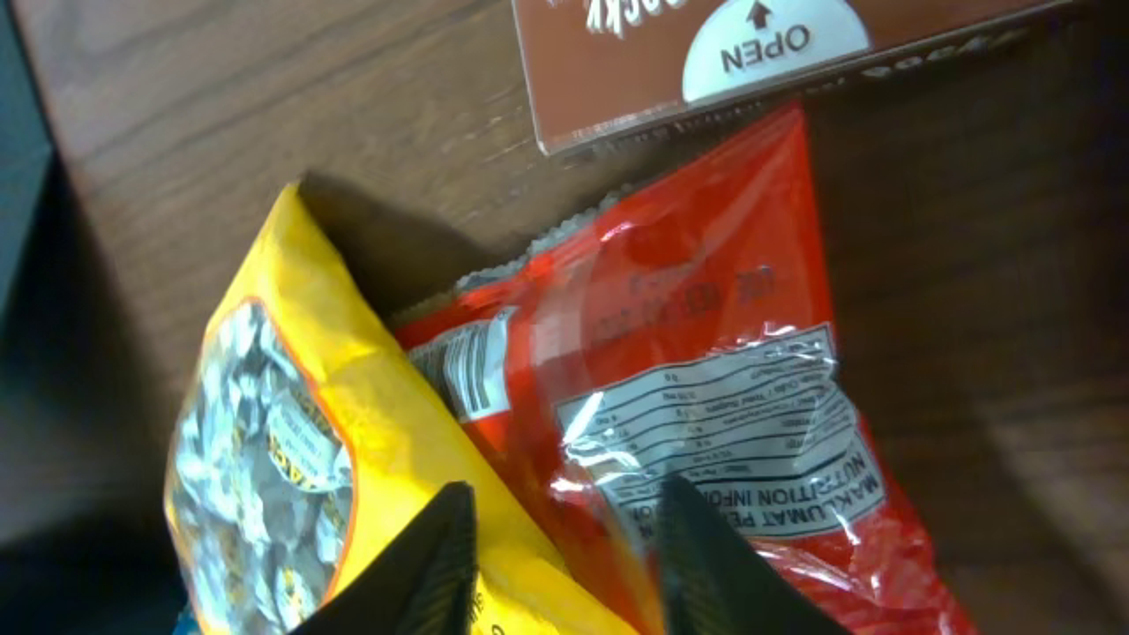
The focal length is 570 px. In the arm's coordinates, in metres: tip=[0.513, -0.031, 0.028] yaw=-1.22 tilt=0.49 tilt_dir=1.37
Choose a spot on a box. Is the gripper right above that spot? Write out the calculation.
Box: pixel (641, 64)
Spot straight below the gripper: (558, 525)
Offset right in the image ≈ 0.009 m
Offset up in the image ≈ 0.073 m
Image right, in the arm's axes = (cos(yaw), sin(yaw)) = (cos(-1.22), sin(-1.22)) = (0.344, -0.939)
Image up, in the arm's axes = (-sin(yaw), cos(yaw)) = (0.939, 0.344)
Move = offset right × image right + offset up × image up = 0.009 × (0.344, -0.939) + 0.073 × (0.939, 0.344) = (0.072, 0.017) m
Goal = tip + move = (0.513, -0.031) + (0.072, 0.017) = (0.585, -0.014) m
Distance to move = √(0.072² + 0.017²) = 0.074 m
Lined up (within 0.02 m)? 0.074 ≥ 0.02, so no
